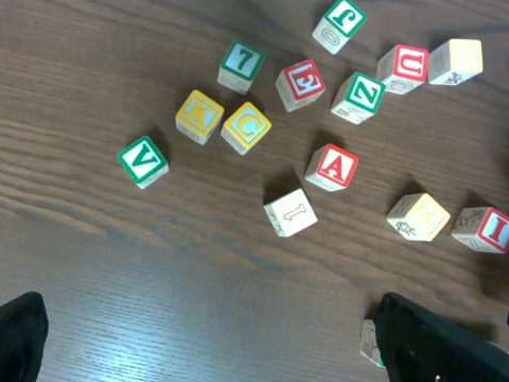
Q1. Camera distance of the yellow cube at x=246, y=126?
A1. 28.3 cm

Q2. Can you estimate how wide the yellow cube at x=246, y=126 actually is?
A2. 3.7 cm

